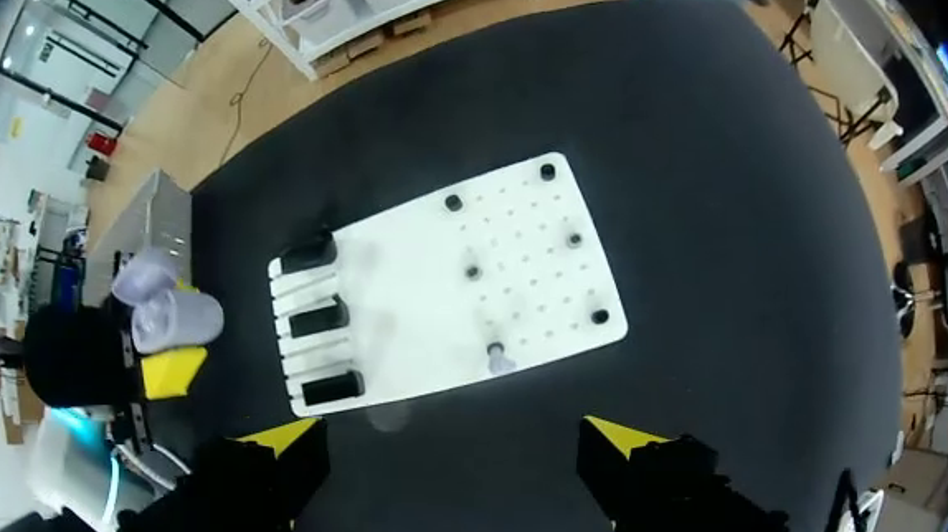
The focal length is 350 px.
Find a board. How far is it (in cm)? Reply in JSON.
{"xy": [521, 271], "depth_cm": 26.0}
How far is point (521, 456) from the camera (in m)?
0.250
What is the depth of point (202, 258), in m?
0.355
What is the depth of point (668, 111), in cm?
25.0
